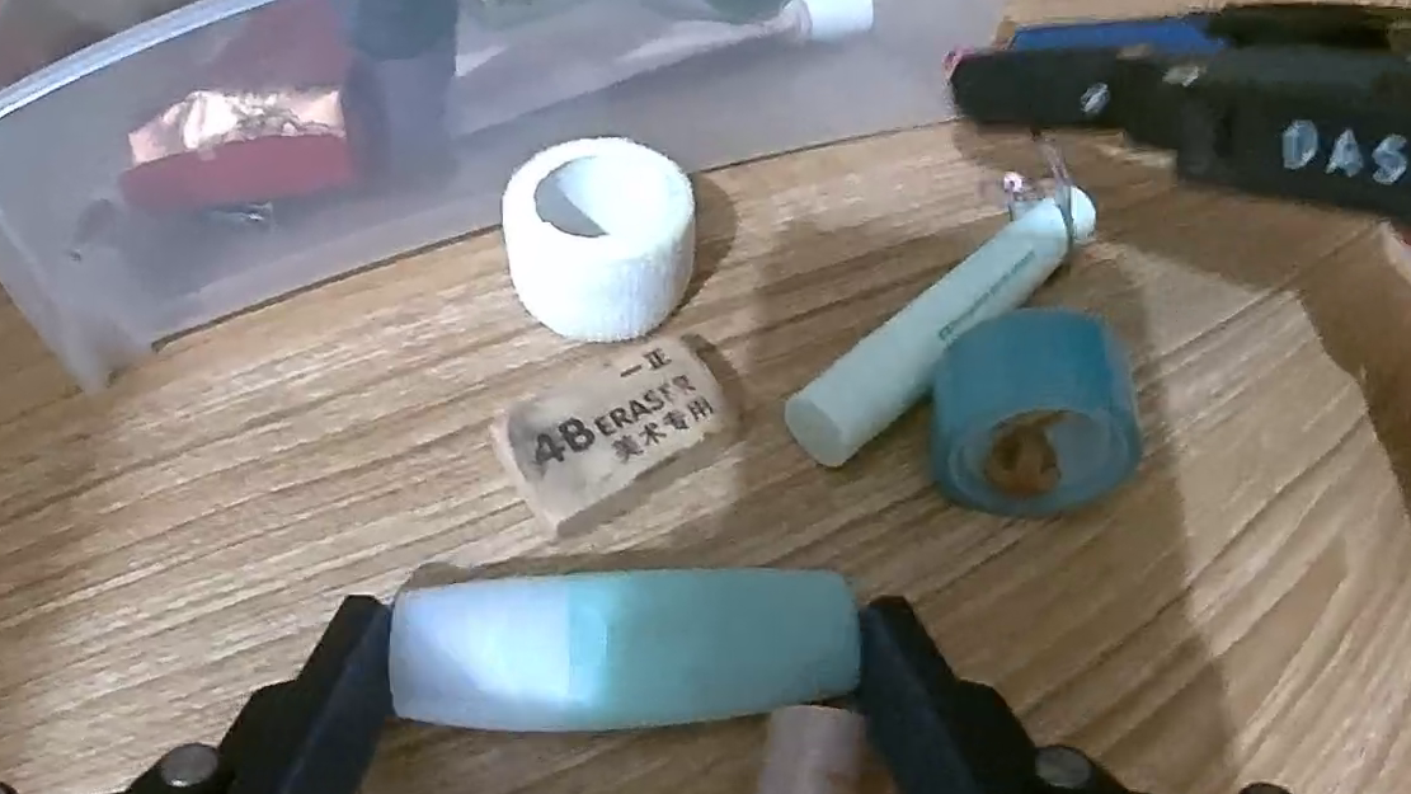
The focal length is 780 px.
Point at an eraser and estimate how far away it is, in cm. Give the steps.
Location: (621, 432)
Endpoints: (515, 486), (723, 375)
Apparent size = √((723 - 515)² + (486 - 375)²) = 236 px
Physical size ≈ 4.2 cm
Distance = focal length · physical size / apparent size = 780 · 4.2 / 236 = 13.9 cm
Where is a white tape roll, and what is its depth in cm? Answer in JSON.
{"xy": [601, 247], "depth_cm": 14.1}
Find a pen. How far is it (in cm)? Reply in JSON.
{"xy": [934, 325], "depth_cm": 14.2}
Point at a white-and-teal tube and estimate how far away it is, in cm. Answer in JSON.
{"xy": [621, 653], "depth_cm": 10.2}
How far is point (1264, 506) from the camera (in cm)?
13.4
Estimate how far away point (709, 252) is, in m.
0.17
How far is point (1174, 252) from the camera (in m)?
0.18
